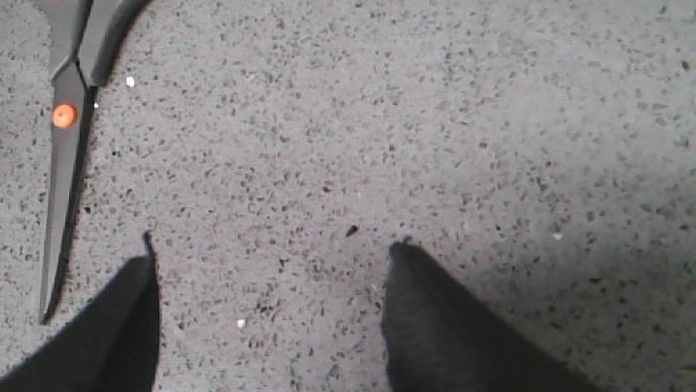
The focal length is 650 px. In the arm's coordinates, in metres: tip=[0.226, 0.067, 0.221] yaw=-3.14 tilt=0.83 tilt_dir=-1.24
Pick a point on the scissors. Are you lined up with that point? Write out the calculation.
Scissors: pixel (92, 15)
Where the gripper would land if it went straight down: (390, 341)
Gap right in the image ≈ -0.110 m
Gap up in the image ≈ 0.136 m
Image right, in the arm's axes = (cos(yaw), sin(yaw)) = (cos(-3.14), sin(-3.14)) = (-1.000, -0.002)
Image up, in the arm's axes = (-sin(yaw), cos(yaw)) = (0.002, -1.000)
Move = gap right * image right + gap up * image up = -0.110 * (-1.000, -0.002) + 0.136 * (0.002, -1.000) = (0.110, -0.136) m
Target = tip + move = (0.226, 0.067) + (0.110, -0.136) = (0.336, -0.069) m
Length of the move = sqrt(0.110^2 + (-0.136)^2) = 0.175 m
Lined up (within 0.02 m)? 0.175 >= 0.02, so no
